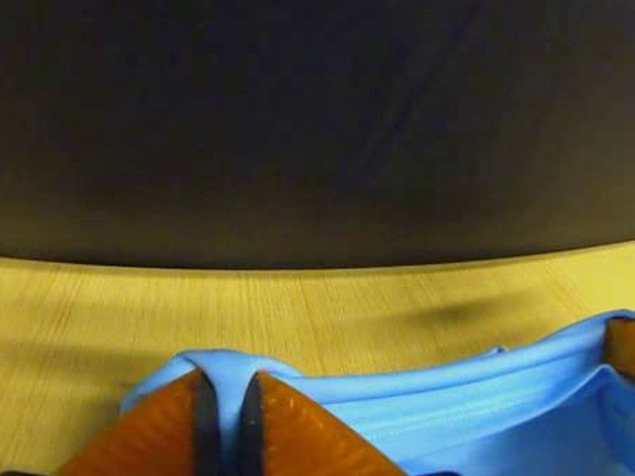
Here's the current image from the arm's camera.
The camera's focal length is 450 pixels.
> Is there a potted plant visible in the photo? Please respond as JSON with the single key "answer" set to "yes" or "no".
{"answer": "no"}
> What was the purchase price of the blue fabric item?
The photo cannot show its price.
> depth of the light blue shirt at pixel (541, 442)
19.4cm, roughly.
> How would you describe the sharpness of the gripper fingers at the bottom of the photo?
Somewhat blurred.
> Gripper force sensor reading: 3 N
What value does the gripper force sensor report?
3 N
